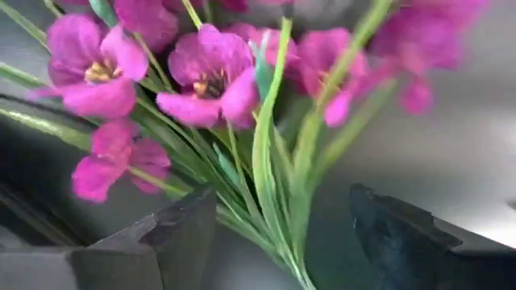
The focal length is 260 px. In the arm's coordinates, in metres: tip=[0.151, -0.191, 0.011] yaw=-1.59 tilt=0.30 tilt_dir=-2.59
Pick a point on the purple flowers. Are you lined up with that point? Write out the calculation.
Purple flowers: at (201, 72)
Where the gripper would land: (276, 169)
Offset right in the picture: about -0.029 m
Offset up in the picture: about 0.046 m
Picture right, in the arm's axes = (cos(yaw), sin(yaw)) = (cos(-1.59), sin(-1.59)) = (-0.019, -1.000)
Picture up, in the arm's axes = (-sin(yaw), cos(yaw)) = (1.000, -0.019)
Move = offset right * picture right + offset up * picture up = -0.029 * (-0.019, -1.000) + 0.046 * (1.000, -0.019) = (0.047, 0.028) m
Target = tip + move = (0.151, -0.191) + (0.047, 0.028) = (0.198, -0.163) m
Length of the move = sqrt(0.047^2 + 0.028^2) = 0.055 m
Lined up (within 0.02 m)? 0.055 >= 0.02, so no
